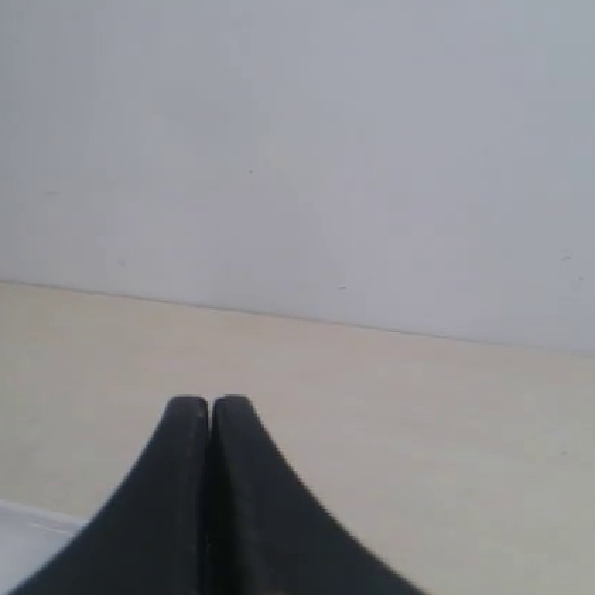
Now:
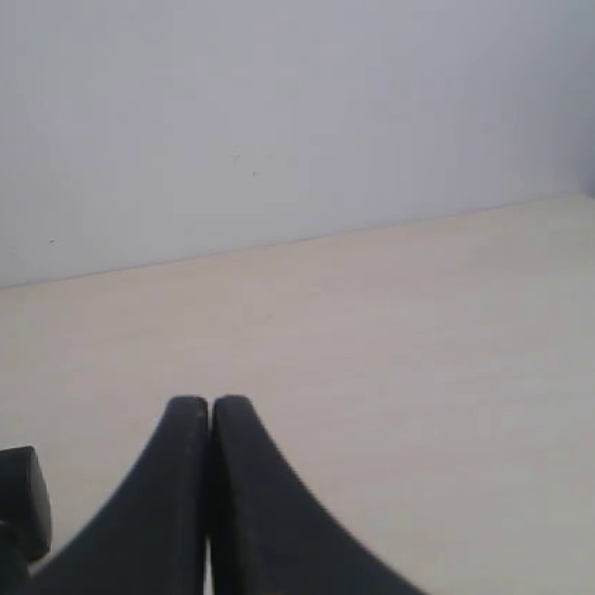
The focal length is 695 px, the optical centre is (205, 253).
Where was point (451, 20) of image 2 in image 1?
out of view
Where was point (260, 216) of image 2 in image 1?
[582, 327]
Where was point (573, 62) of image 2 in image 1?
out of view
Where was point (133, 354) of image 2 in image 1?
[414, 450]
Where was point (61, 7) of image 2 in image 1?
[429, 86]
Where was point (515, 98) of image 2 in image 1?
out of view
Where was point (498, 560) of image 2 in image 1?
out of view
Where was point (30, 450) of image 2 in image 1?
hidden
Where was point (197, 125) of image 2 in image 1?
[539, 222]
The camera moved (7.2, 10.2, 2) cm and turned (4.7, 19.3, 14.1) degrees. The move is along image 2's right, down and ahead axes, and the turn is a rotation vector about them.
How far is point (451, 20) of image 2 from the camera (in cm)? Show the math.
In image 1: out of view, so can't triangulate
Depth ≈ 62.5 cm
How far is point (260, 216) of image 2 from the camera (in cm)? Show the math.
In image 1: (582, 327)
Lens distortion: small
Without the rotation = (582, 327) rotated by (-4.7, -19.3, -14.1) degrees = (333, 316)
Shift in y = 316 − 216 = 100 px
Pixels from centre = 316 − 253 = 63 px
Depth = (focal length × move down − pixels from centre × move ahead) ÷ shift = (695 × 10.2 − 63 × 2) ÷ 100 = (7089 − 126) ÷ 100 = 6963 ÷ 100 = 69.6 cm
